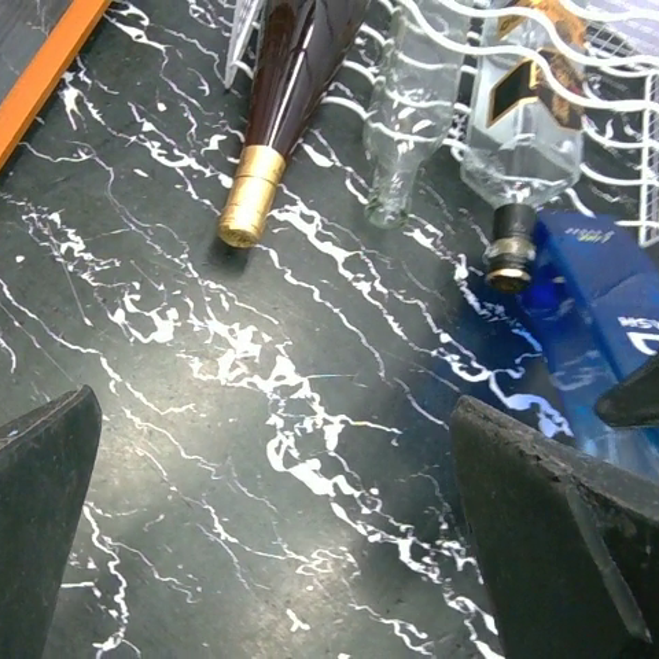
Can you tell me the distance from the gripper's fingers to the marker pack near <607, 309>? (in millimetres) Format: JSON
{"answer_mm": 234}
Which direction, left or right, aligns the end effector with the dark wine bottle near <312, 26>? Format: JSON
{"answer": "right"}
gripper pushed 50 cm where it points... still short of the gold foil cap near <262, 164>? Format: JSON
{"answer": false}
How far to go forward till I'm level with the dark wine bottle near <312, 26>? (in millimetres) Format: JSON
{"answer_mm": 344}
